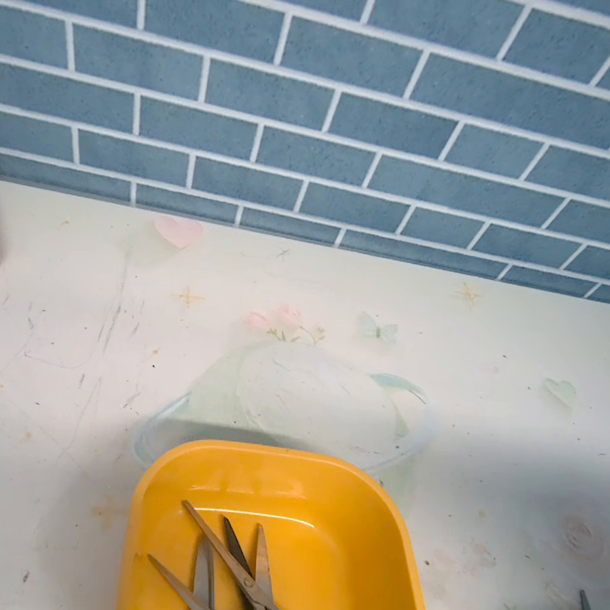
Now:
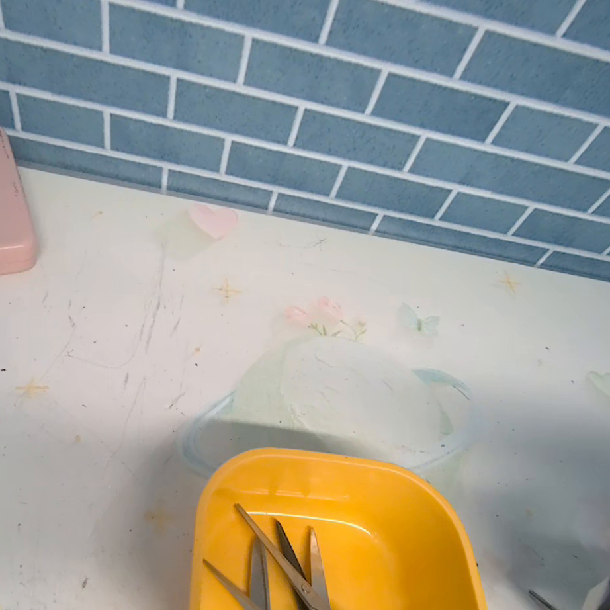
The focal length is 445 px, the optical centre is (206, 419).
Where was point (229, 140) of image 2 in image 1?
[194, 155]
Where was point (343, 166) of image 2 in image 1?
[304, 181]
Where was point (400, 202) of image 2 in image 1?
[361, 216]
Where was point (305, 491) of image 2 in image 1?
[255, 488]
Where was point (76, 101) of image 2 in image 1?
[45, 117]
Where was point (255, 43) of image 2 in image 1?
[214, 63]
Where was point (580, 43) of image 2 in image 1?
[519, 66]
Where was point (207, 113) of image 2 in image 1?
[171, 129]
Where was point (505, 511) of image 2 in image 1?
[457, 512]
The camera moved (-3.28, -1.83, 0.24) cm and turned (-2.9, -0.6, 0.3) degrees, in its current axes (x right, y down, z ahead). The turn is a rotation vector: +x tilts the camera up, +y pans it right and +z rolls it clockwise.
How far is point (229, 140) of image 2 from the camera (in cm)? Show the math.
In image 1: (194, 155)
Lens distortion: small, but non-square pixels can throw off triangulation
Depth by eye ≈ 45.3 cm
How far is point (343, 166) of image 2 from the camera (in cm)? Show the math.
In image 1: (304, 181)
Lens distortion: small, but non-square pixels can throw off triangulation
Depth by eye ≈ 46.5 cm
